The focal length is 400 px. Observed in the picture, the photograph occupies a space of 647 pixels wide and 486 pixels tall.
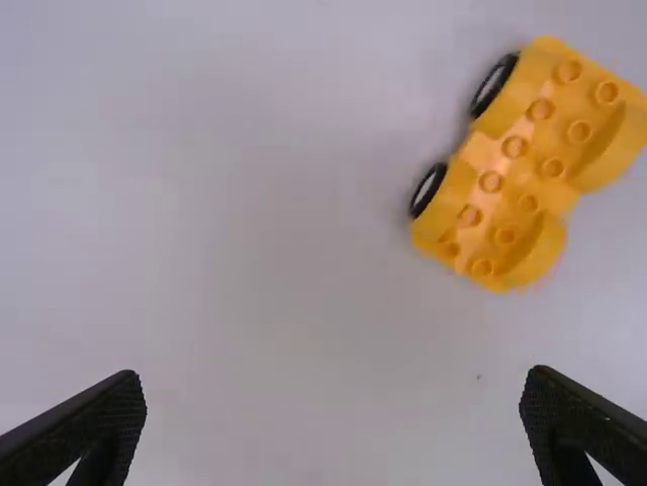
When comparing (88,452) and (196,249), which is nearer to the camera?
(88,452)

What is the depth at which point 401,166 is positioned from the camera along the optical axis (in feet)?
0.590

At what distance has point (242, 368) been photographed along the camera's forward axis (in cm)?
21.6

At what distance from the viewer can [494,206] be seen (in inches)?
6.26

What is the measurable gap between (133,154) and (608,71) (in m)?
0.203

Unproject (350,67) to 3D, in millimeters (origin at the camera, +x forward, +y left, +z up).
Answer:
(171, -8, 78)

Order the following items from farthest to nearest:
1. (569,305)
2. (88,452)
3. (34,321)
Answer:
(34,321) → (569,305) → (88,452)

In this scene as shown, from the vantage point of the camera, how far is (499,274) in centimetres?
16.4

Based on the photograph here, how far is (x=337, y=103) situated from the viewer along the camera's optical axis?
175 mm

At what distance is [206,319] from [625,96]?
0.209 m

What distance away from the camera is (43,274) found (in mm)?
212

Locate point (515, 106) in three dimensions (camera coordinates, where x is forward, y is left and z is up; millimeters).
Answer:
(141, -66, 50)

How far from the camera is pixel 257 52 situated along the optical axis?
17.3 centimetres

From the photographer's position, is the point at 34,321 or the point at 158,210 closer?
the point at 158,210

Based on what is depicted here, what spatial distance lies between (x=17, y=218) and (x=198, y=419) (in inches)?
5.76

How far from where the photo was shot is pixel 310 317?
20.4 centimetres

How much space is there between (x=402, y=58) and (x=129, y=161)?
0.447 ft

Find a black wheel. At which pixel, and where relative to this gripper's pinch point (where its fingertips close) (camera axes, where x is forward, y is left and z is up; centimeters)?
[430,188], offset (6.4, -3.9, 5.8)
